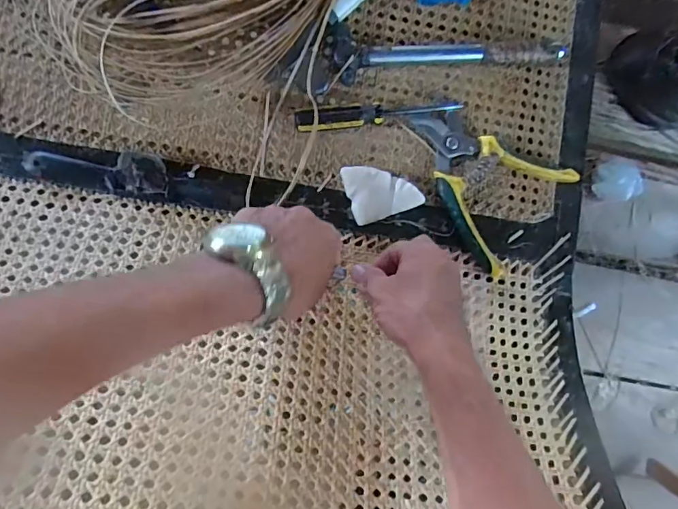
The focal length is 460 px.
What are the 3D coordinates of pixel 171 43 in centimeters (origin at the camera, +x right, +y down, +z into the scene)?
(-16.0, -20.2, 44.4)

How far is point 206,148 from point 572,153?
1.266 feet

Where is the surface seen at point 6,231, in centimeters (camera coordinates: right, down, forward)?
(-29.5, -2.1, 41.2)

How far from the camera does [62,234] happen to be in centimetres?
41.9

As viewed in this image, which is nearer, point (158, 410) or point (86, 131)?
point (158, 410)

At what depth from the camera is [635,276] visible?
1283 millimetres

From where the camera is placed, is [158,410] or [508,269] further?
[508,269]

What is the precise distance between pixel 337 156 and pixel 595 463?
36.3 centimetres

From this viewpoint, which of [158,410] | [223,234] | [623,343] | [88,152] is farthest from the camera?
[623,343]

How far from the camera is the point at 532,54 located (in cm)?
47.5

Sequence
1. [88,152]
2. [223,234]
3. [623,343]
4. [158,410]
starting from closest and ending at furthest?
[223,234] < [158,410] < [88,152] < [623,343]

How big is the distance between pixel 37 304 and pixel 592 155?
4.530ft

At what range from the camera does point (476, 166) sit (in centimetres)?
47.7

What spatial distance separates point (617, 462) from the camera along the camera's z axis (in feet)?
4.11

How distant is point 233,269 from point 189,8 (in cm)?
29.0

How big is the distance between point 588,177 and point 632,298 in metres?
0.36

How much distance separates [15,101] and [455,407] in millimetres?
475

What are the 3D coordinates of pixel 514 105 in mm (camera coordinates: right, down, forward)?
(187, -159, 495)

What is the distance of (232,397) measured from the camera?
36.9cm

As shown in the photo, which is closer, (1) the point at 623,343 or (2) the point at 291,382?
(2) the point at 291,382

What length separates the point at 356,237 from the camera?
468 mm

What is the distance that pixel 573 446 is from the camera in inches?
15.90

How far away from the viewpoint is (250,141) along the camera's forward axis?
0.46 meters
